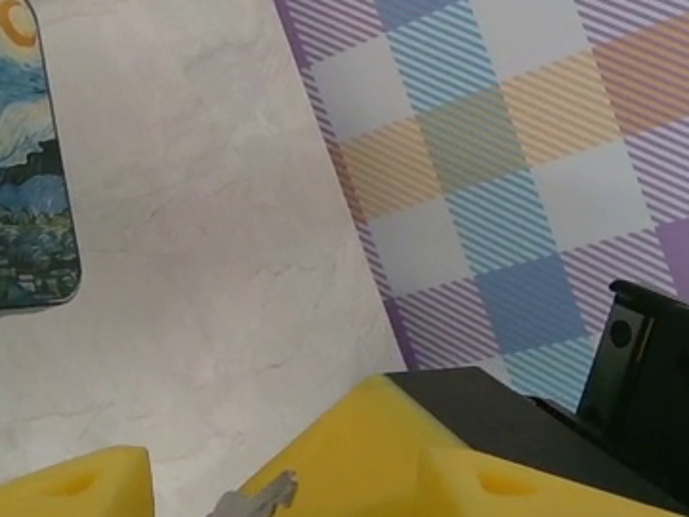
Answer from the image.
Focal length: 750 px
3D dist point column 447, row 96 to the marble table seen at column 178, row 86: 325 millimetres
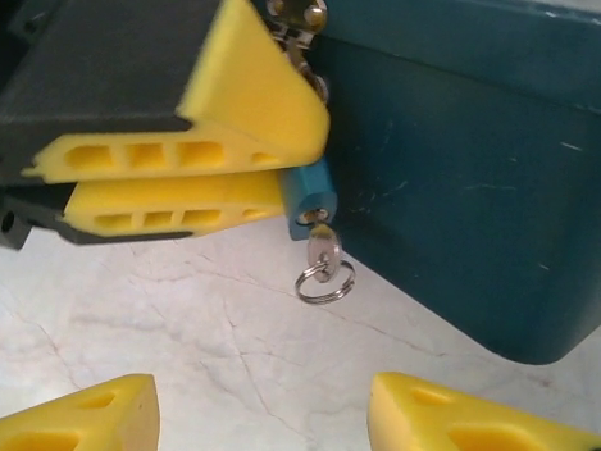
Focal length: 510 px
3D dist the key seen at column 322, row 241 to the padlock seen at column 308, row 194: 13 millimetres
